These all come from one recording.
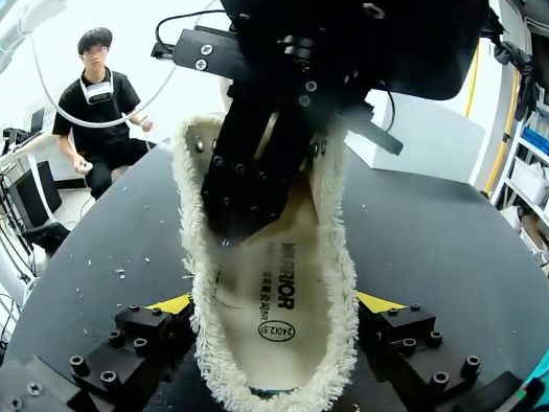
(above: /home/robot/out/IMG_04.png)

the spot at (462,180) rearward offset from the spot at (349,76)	27.7 cm
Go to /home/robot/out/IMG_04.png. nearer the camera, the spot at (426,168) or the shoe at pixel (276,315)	the shoe at pixel (276,315)
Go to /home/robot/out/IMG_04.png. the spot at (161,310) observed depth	7.7 cm
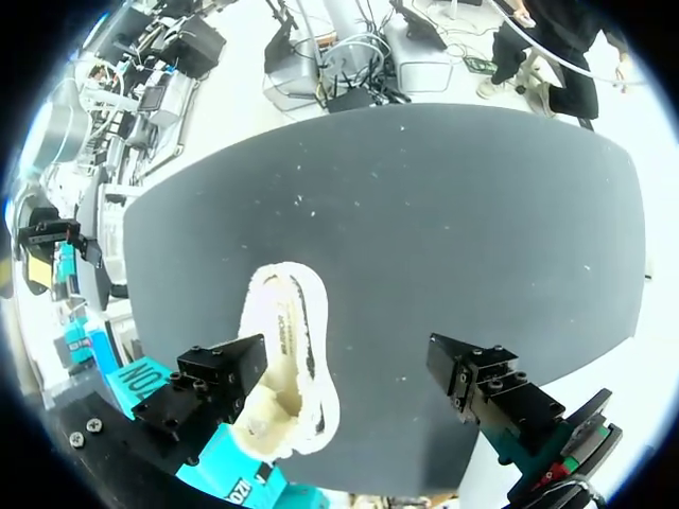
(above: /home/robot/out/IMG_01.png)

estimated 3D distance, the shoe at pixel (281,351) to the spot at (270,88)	95.7 cm
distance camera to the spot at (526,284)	19.0 cm
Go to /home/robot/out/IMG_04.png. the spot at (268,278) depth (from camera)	11.2 cm
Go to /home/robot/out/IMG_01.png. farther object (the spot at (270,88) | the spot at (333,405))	the spot at (270,88)
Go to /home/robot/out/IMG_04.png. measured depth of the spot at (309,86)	8.2 cm
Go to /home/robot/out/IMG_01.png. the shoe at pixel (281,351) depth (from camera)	23.8 cm
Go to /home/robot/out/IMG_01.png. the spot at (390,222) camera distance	22.1 cm
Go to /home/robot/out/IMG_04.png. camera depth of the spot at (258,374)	7.4 cm
